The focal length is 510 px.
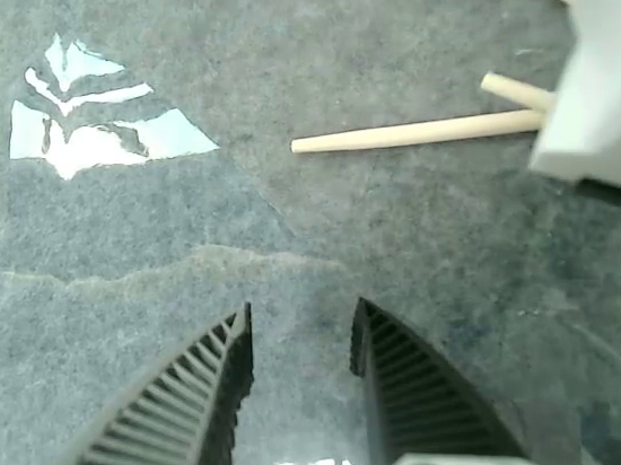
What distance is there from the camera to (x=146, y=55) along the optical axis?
183mm

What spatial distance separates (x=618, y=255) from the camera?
0.130 m

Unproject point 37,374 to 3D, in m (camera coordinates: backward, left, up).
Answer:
(-0.170, 0.092, -0.048)

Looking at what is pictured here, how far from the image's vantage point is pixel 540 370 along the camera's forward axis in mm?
130

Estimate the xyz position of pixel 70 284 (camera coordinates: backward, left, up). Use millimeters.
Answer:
(-173, 83, -18)

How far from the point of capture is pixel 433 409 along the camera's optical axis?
0.289 ft

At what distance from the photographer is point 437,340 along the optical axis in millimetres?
137

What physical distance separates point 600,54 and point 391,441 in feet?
0.214

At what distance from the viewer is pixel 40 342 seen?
6.79 inches

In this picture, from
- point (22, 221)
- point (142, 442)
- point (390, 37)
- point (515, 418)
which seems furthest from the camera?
point (22, 221)

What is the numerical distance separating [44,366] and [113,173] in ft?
0.229

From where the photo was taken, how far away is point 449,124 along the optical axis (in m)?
0.147

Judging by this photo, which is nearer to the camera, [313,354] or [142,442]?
[142,442]

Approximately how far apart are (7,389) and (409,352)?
14.5cm

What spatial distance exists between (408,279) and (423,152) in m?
0.037

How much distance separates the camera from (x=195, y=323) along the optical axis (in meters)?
0.157

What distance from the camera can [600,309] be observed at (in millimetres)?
129

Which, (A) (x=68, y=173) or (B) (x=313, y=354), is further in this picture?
(A) (x=68, y=173)

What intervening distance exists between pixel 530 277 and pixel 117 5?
171 millimetres

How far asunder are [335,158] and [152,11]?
92mm

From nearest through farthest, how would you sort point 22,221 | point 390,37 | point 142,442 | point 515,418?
point 142,442
point 515,418
point 390,37
point 22,221

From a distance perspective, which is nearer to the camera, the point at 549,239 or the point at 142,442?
the point at 142,442

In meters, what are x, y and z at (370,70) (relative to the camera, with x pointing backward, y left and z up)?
(-0.158, -0.018, 0.050)
